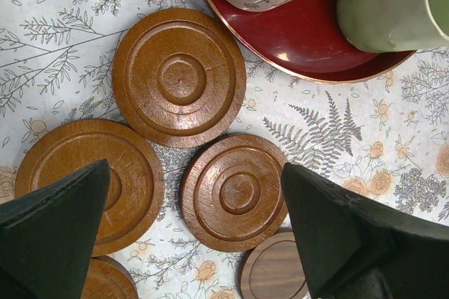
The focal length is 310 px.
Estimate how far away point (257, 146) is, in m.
0.28
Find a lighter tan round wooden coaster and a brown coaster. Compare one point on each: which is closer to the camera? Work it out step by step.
Lighter tan round wooden coaster: pixel (234, 209), depth ≈ 28.0 cm
Brown coaster: pixel (179, 68), depth ≈ 24.7 cm
Comparison: 24.7 < 28.0
Closer to the camera: brown coaster
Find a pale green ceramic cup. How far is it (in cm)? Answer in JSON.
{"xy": [419, 3], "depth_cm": 21.1}
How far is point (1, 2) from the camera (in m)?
0.21
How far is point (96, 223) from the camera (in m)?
0.13
